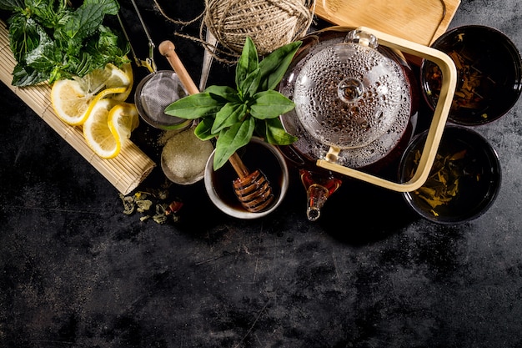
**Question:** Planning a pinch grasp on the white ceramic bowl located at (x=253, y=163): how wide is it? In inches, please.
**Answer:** Somewhere near 2.9 in.

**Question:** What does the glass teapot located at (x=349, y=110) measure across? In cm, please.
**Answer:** About 14.2 cm across.

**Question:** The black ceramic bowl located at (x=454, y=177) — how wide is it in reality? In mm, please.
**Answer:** I'd say 88 mm.

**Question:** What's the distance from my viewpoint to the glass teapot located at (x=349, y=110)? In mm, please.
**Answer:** Its depth is about 524 mm.

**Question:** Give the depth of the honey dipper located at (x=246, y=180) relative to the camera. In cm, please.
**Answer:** 63.1 cm from the camera.

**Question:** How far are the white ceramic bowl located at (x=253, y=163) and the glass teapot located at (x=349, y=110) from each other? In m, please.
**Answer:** 0.163 m or so.

